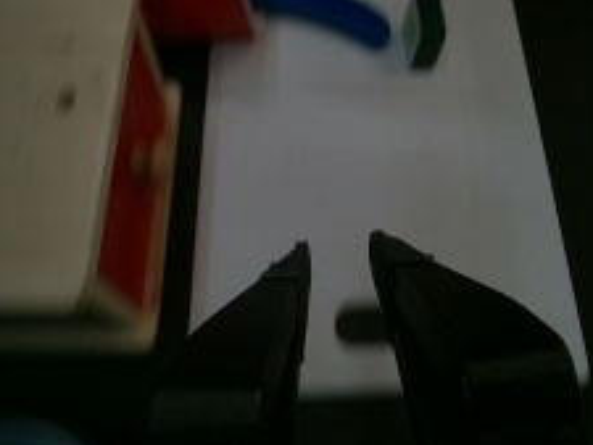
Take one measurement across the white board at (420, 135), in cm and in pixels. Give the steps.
True span: about 24.6 cm
Opposite edges: (206, 135), (538, 135)
Span in the image = 538 - 206 = 332 px
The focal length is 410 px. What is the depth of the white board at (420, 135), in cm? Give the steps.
Distance = focal length * true span / span in the image = 410 * 24.6 / 332 = 30.4 cm
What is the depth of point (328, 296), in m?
0.25
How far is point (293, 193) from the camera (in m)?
0.28
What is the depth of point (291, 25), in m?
0.33
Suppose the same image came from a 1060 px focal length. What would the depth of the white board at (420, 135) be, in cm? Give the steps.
Distance = focal length * true span / span in the image = 1060 * 24.6 / 332 = 78.5 cm
